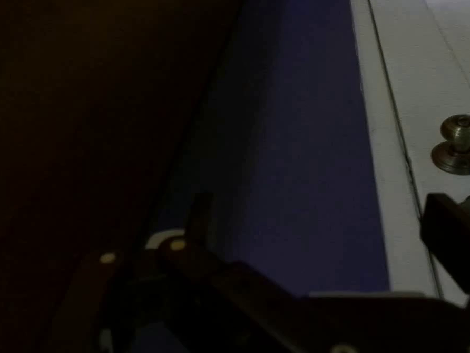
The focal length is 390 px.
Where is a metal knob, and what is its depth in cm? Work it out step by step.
Position in the image: (458, 156)
Edge pixels: (457, 114), (460, 174)
Size in the image = √((460 - 457)² + (174 - 114)²) = 60 px
Physical size ≈ 7.8 cm
Depth = focal length × physical size / size in the image = 390 × 7.8 / 60 = 50.7 cm
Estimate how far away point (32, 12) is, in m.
0.339
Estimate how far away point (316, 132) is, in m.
0.613
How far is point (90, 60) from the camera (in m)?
0.416
